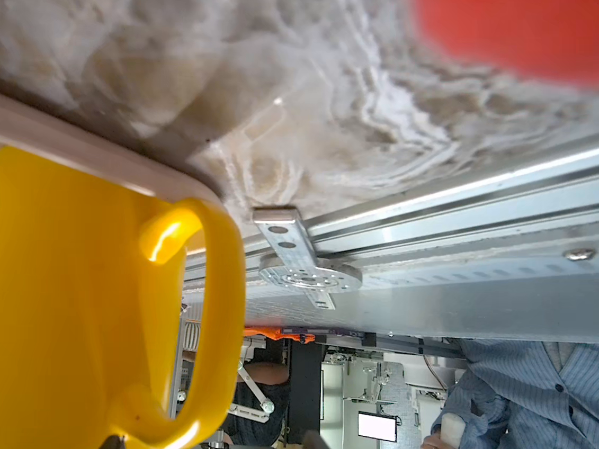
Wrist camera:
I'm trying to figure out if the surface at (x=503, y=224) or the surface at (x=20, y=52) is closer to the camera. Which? The surface at (x=20, y=52)
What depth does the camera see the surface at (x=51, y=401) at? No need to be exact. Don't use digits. Eight centimetres
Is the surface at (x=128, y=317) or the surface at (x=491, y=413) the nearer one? The surface at (x=128, y=317)
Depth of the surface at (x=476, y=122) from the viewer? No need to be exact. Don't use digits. Ten centimetres
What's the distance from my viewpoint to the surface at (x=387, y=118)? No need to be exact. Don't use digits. Ten centimetres
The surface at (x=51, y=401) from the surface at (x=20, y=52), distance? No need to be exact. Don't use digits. Eight centimetres
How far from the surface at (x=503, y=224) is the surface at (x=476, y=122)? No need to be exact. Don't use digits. Eight centimetres
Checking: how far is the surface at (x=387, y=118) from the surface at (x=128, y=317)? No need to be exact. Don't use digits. Nine centimetres
